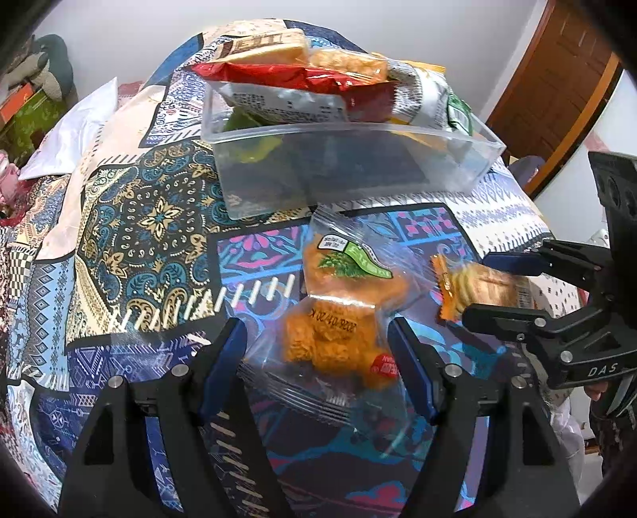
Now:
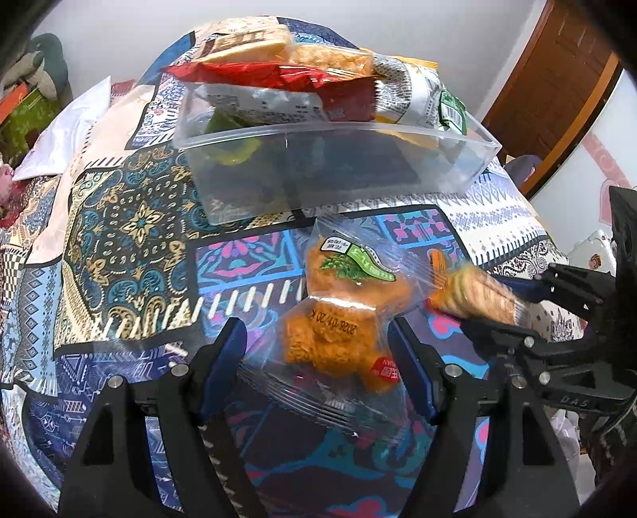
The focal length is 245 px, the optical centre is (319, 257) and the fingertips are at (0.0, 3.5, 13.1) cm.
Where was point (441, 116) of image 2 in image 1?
[449, 118]
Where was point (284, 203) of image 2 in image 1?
[302, 199]
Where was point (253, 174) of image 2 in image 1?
[270, 172]
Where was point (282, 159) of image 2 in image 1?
[296, 159]
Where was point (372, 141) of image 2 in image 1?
[384, 142]
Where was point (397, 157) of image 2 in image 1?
[406, 157]
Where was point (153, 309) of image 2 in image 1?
[175, 301]
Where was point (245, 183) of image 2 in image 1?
[262, 181]
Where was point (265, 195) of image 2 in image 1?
[282, 192]
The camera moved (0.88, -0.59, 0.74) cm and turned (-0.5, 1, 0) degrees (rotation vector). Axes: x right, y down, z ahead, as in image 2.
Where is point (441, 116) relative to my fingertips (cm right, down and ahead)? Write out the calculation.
Match in image 1: (449, 118)
Lens distortion: too large to triangulate
Depth: about 14.7 cm
Right of the camera: about 9.3 cm
Down from the camera: about -10.7 cm
Offset = (right, down, depth) - fingertips = (9.3, -10.7, 14.7) - (0.0, 3.5, 13.1) = (9.3, -14.2, 1.6) cm
Would closing now pinch that exact spot? no
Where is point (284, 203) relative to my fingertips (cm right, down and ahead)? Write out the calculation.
Match in image 1: (302, 199)
Lens distortion: small
Without the rotation = (302, 199) rotated by (0.5, -1, 0) degrees = (298, 197)
Shift in x = 298 - 284 = 14 px
Pixels from centre = 298 - 319 = -21 px
Depth = (focal length * move right - pixels from centre * move ahead) / shift = (245 * 0.88 - (-21) * 0.74) / 14 = (215.6 - (-15.54)) / 14 = 231.14 / 14 = 16.5 cm
Right of the camera = (x - centre x) * depth / focal length = (284 - 319) * 16.5 / 245 = -2.4 cm
Down from the camera = (y - centre y) * depth / focal length = (203 - 257) * 16.5 / 245 = -3.6 cm
Offset = (right, down, depth) - fingertips = (-2.4, -3.6, 16.5) - (0.0, 3.5, 13.1) = (-2.4, -7.1, 3.4) cm
Would closing now pinch that exact spot? no
